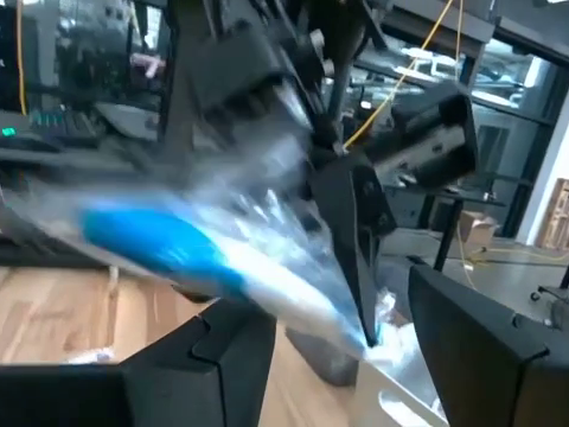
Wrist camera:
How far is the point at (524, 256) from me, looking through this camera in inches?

Somewhere near 161.1 inches.

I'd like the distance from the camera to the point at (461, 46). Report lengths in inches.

143.1 inches, roughly.

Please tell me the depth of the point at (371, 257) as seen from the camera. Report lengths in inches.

Around 7.0 inches.

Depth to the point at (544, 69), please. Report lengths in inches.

It's roughly 160.8 inches from the lens.

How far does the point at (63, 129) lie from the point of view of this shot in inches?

It's roughly 38.6 inches from the lens.

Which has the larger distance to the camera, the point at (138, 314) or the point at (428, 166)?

I think the point at (138, 314).

